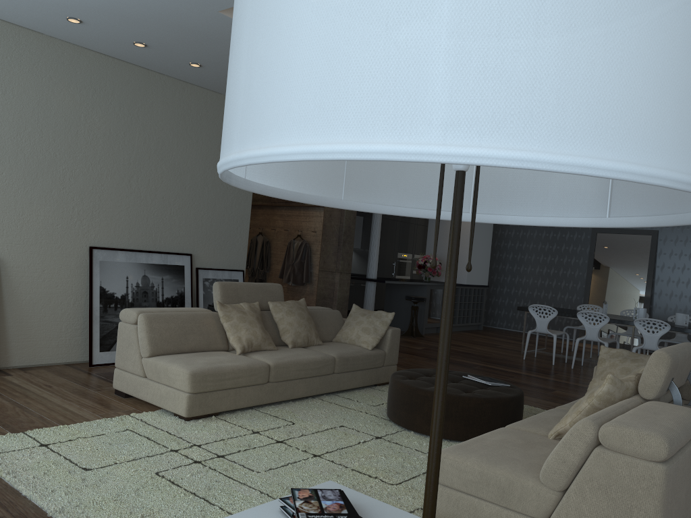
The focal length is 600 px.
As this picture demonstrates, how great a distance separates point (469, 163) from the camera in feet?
1.77

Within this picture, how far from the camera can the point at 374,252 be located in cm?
1005

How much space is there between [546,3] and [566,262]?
1254 centimetres

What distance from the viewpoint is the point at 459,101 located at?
0.54 m

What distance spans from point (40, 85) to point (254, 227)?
5001 millimetres

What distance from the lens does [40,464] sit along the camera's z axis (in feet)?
10.3

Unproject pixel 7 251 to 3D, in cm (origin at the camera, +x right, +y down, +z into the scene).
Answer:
(-296, -7, 523)

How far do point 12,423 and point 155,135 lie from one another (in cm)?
336

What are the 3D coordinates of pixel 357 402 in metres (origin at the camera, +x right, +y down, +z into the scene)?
(0.10, 1.24, 5.17)

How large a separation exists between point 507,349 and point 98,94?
23.1 ft

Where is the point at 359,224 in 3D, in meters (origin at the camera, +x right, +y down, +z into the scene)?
(0.31, -0.77, 13.28)

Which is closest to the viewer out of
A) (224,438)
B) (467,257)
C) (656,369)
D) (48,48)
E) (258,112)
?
(258,112)

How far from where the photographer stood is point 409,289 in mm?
10915

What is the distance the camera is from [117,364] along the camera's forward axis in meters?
4.74

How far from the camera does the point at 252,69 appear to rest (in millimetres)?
681

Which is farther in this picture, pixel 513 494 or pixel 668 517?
pixel 513 494

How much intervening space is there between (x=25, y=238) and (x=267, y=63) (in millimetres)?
5443

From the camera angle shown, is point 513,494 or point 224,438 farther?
point 224,438

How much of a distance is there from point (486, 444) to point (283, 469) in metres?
1.18

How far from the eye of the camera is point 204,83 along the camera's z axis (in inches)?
257

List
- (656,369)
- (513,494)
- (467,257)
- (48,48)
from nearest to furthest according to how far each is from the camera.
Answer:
(513,494), (656,369), (48,48), (467,257)

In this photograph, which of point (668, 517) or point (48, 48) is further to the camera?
point (48, 48)

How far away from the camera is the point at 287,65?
2.06ft
